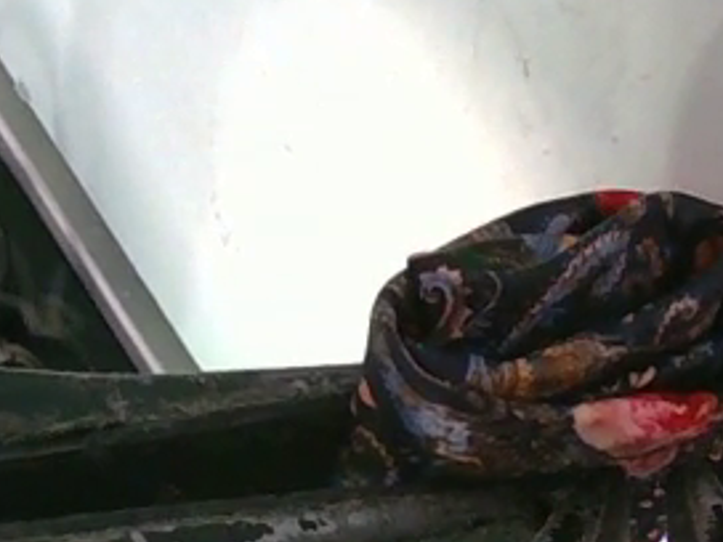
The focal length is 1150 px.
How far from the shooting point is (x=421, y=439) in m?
0.116

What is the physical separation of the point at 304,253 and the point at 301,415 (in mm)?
111

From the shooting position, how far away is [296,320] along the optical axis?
0.789 ft

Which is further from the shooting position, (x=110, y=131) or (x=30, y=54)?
(x=30, y=54)

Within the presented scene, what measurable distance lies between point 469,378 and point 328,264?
109 mm

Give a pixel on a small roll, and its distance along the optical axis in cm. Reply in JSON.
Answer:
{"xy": [575, 333], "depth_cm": 12.1}

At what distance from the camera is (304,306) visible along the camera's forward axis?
9.26 inches

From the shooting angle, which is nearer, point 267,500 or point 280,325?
point 267,500

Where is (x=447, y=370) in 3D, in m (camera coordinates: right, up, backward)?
(0.009, -0.010, -0.116)

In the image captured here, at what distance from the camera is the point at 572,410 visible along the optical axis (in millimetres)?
115

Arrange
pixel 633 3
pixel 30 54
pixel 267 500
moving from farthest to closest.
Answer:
1. pixel 30 54
2. pixel 633 3
3. pixel 267 500

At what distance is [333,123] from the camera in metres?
0.206

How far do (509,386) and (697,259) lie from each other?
1.13 inches

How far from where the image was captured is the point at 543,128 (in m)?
0.163

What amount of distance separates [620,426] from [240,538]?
3.9 cm

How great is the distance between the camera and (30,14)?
0.295m

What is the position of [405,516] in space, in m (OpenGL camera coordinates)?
(0.004, -0.024, -0.113)

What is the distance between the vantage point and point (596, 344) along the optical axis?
0.387ft
